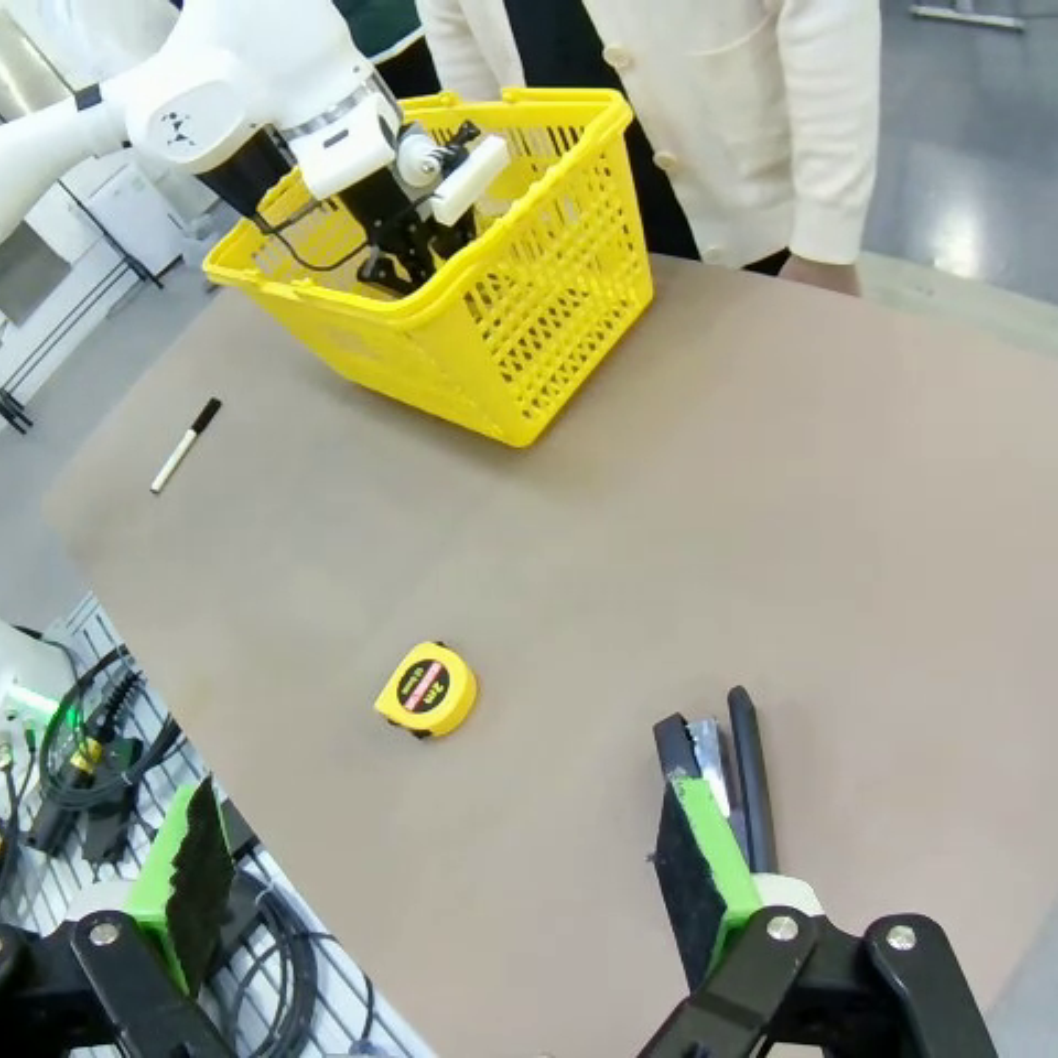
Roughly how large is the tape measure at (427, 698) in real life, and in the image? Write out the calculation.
Real span ≈ 5.8 cm
Edges: (408, 728), (457, 654)
Span in pixels = √((457 − 408)² + (728 − 654)²) = 89 px
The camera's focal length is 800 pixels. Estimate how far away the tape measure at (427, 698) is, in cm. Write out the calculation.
Depth = focal length × real span / span in pixels = 800 × 5.8 / 89 = 52.1 cm
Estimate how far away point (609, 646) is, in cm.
49.4
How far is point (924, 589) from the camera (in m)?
0.402
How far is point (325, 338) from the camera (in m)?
0.675
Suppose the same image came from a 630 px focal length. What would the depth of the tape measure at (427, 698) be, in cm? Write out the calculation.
Depth = focal length × real span / span in pixels = 630 × 5.8 / 89 = 41.1 cm
